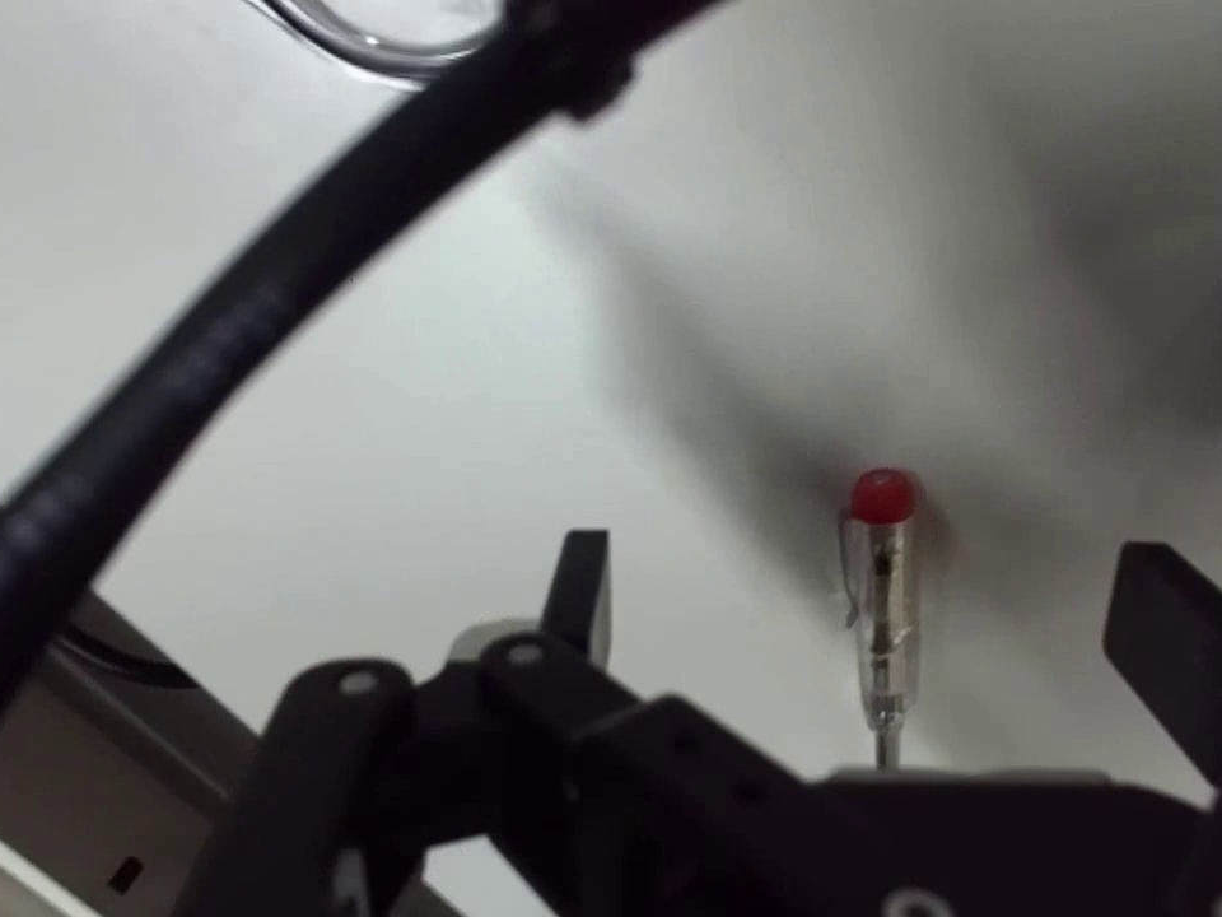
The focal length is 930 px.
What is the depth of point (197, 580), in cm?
26.3
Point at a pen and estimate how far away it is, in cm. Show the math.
Pixel: (889, 611)
Endpoints: (847, 620), (918, 621)
Apparent size = √((918 - 847)² + (621 - 620)²) = 71 px
Physical size ≈ 1.9 cm
Distance = focal length · physical size / apparent size = 930 · 1.9 / 71 = 24.9 cm
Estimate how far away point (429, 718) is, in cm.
11.1
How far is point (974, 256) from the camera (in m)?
0.221
